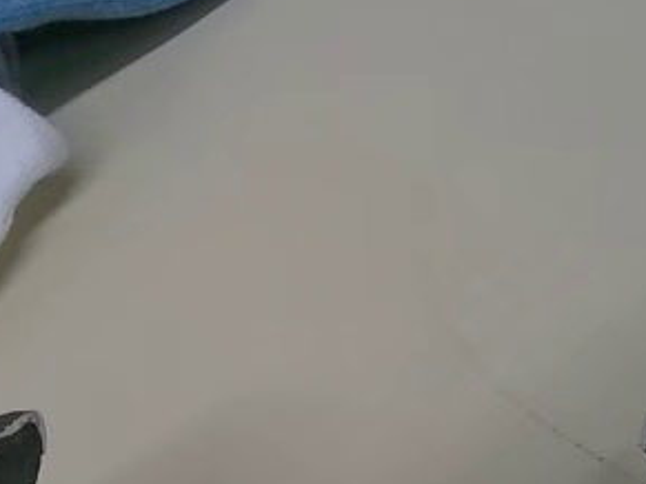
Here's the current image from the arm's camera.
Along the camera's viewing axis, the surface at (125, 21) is 21 centimeters out.
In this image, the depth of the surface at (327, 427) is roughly 13 centimeters.
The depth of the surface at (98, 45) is 20 centimeters.
